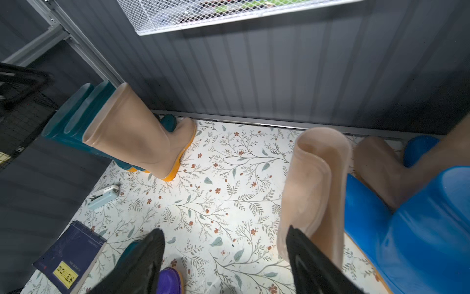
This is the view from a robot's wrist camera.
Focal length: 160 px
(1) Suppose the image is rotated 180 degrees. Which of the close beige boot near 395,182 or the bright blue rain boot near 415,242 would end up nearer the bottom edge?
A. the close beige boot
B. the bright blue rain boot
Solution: A
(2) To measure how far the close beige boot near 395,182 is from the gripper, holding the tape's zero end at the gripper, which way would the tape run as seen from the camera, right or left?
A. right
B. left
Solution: A
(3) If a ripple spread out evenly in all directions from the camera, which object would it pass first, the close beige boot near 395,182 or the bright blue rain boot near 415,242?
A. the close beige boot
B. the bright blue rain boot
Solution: B
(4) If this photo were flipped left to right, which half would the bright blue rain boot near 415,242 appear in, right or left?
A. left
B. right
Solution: A
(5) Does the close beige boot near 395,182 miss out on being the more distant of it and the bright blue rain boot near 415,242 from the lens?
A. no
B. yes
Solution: A
